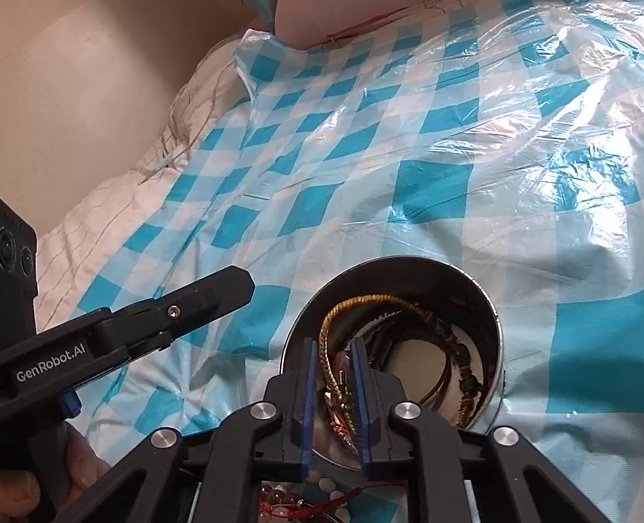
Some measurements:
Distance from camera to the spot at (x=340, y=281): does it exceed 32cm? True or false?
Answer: false
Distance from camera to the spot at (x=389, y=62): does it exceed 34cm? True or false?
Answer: true
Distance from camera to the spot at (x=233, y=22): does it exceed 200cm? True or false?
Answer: false
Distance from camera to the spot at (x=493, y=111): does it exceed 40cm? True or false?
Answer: false
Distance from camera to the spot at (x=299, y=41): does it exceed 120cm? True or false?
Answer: false
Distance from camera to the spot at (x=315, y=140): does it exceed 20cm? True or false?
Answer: true
